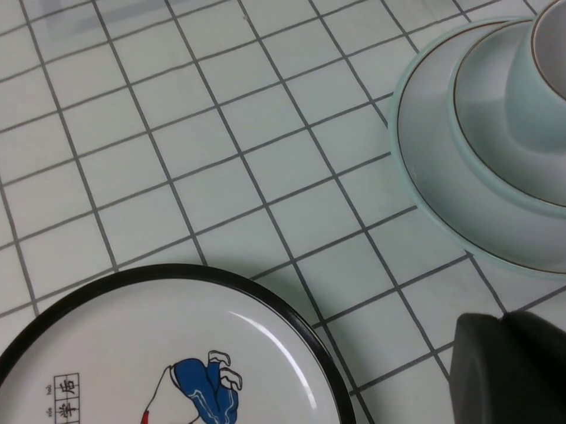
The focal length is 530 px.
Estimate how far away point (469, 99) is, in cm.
31.7
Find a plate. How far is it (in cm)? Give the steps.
Position in the image: (170, 345)
Endpoints: (10, 344), (322, 344)
Apparent size = 322 - 10 = 312 px
Physical size ≈ 15.6 cm
Depth = focal length * physical size / apparent size = 530 * 15.6 / 312 = 26.5 cm
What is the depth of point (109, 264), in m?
0.308
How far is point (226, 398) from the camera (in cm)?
27.4
